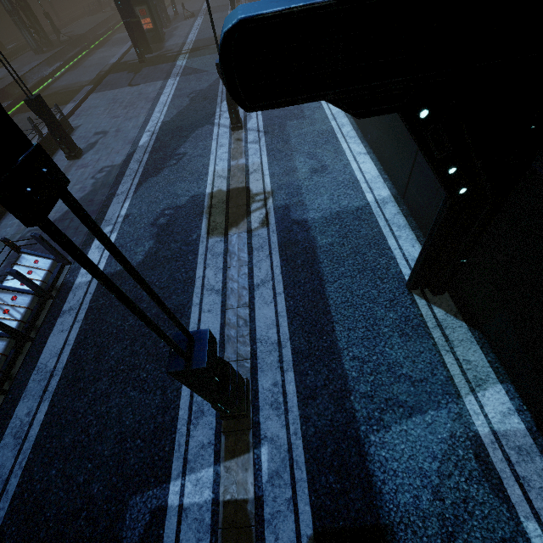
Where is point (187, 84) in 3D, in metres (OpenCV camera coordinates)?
(-5.14, -11.50, 16.69)

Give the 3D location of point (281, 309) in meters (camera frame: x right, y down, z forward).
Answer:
(0.22, 0.86, 6.17)

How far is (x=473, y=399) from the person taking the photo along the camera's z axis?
181 inches

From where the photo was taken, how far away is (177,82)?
17156mm

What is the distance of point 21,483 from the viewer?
15.6ft

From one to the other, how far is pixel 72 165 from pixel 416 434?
15.4 meters

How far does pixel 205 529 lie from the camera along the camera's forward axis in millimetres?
4074

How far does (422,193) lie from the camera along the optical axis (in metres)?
6.59

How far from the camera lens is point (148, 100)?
15.9 metres

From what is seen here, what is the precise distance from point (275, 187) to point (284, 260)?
3.21m

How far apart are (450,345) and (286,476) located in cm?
377

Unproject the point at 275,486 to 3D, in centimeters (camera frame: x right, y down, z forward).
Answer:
(6, 337, 425)

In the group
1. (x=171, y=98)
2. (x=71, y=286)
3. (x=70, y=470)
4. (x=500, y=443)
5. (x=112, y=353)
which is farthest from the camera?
(x=171, y=98)

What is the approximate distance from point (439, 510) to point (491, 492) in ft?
2.65

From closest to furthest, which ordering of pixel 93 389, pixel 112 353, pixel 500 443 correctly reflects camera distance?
pixel 500 443 < pixel 93 389 < pixel 112 353

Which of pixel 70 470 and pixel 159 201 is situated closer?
pixel 70 470

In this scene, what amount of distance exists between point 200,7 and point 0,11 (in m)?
31.1

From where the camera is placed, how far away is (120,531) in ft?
13.7

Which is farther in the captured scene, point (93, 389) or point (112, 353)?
point (112, 353)

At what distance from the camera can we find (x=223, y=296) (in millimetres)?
6637

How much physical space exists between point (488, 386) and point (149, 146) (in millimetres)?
14084

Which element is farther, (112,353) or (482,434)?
(112,353)

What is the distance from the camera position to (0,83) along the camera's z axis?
23.6 meters
